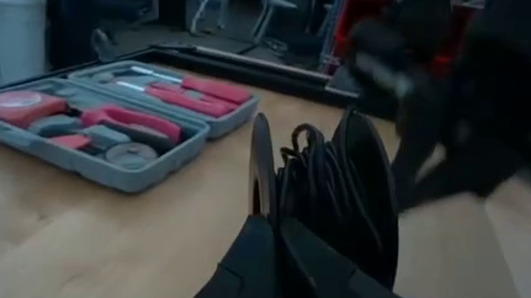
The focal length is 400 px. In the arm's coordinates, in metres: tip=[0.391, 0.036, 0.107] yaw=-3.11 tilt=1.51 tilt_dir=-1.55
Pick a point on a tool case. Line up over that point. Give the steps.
Tool case: pixel (222, 124)
Spot straight below the gripper: below the image
Gap right in the image ≈ -0.018 m
Gap up in the image ≈ 0.292 m
Image right, in the arm's axes = (cos(yaw), sin(yaw)) = (cos(-3.11), sin(-3.11)) = (-1.000, -0.032)
Image up, in the arm's axes = (-sin(yaw), cos(yaw)) = (0.032, -1.000)
Move = gap right × image right + gap up × image up = -0.018 × (-1.000, -0.032) + 0.292 × (0.032, -1.000) = (0.027, -0.291) m
Goal = tip + move = (0.391, 0.036) + (0.027, -0.291) = (0.418, -0.255) m
Distance to move = √(0.027² + (-0.291)²) = 0.292 m
Already lined up (within 0.02 m)? 0.292 ≥ 0.02, so no
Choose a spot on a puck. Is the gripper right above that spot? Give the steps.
Puck: pixel (132, 155)
Spot straight below the gripper: below the image
Gap right in the image ≈ -0.086 m
Gap up in the image ≈ 0.206 m
Image right, in the arm's axes = (cos(yaw), sin(yaw)) = (cos(-3.11), sin(-3.11)) = (-1.000, -0.032)
Image up, in the arm's axes = (-sin(yaw), cos(yaw)) = (0.032, -1.000)
Move = gap right × image right + gap up × image up = -0.086 × (-1.000, -0.032) + 0.206 × (0.032, -1.000) = (0.093, -0.203) m
Goal = tip + move = (0.391, 0.036) + (0.093, -0.203) = (0.484, -0.167) m
Distance to move = √(0.093² + (-0.203)²) = 0.223 m
Lined up (within 0.02 m)? 0.223 ≥ 0.02, so no
